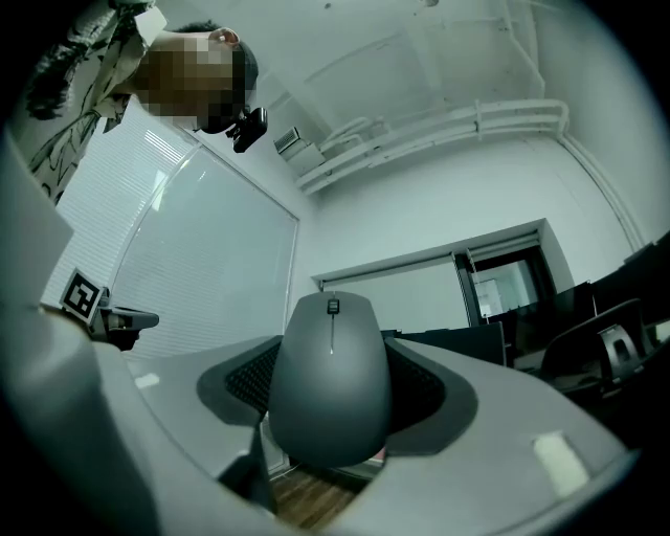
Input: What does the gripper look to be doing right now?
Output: It seems to be holding a computer mouse between its jaws, maybe to move it somewhere.
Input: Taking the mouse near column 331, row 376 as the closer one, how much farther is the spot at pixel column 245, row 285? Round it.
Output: about 0.9 meters
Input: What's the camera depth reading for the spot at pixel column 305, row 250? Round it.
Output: about 1.6 meters
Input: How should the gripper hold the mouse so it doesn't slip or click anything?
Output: Gently by its sides, avoiding the wheel
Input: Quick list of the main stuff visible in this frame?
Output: computer mouse, gripper jaws, person, square black-and-white marker, whiteboard-like panel, ceiling pipes, window, dark screens, chair
